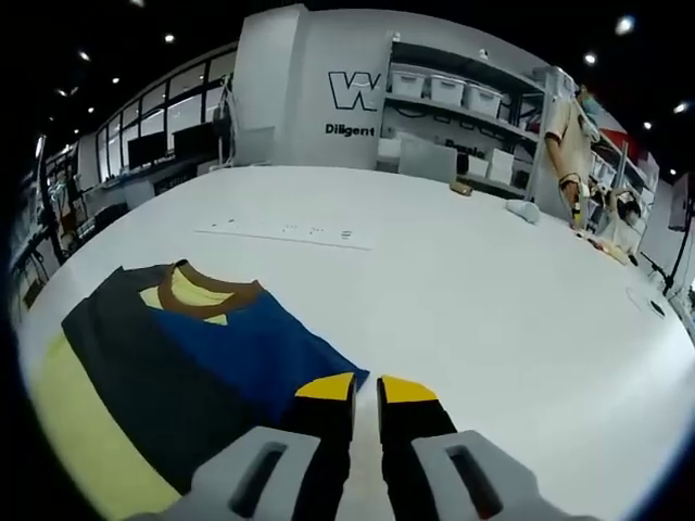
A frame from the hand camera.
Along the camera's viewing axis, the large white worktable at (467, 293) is 23.8 cm out.
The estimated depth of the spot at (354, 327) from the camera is 18.8 cm.
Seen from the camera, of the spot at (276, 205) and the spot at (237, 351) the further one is the spot at (276, 205).
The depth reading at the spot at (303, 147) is 219.2 cm.
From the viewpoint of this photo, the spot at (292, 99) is 181.5 cm away.
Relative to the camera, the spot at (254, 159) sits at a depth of 182.7 cm.
